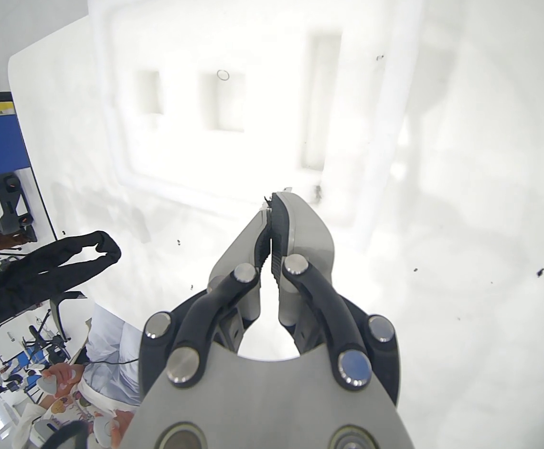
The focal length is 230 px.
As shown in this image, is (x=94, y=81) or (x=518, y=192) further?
(x=94, y=81)

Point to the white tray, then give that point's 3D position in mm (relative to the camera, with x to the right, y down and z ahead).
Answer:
[108,109], at (-186, -129, 244)

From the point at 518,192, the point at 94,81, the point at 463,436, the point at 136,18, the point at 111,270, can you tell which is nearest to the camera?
the point at 518,192

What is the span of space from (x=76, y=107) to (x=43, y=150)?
0.20 meters

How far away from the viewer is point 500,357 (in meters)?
0.20

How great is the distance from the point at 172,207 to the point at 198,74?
0.19 metres

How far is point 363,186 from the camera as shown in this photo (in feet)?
0.53

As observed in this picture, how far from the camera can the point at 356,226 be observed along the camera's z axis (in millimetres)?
172

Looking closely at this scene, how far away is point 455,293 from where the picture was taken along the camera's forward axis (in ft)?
0.64

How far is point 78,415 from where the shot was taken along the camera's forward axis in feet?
2.44

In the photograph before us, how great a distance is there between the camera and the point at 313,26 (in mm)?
136

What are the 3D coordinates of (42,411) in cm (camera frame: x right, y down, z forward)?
(-83.7, 68.4, 76.8)

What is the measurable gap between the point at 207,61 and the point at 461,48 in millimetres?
188

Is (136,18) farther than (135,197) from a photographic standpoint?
No

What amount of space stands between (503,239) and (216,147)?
0.820ft

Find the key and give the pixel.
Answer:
[286, 189]

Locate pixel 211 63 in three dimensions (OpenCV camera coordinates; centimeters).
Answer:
(-5.1, -13.3, 17.8)

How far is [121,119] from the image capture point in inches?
9.65

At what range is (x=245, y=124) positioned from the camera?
0.19 m
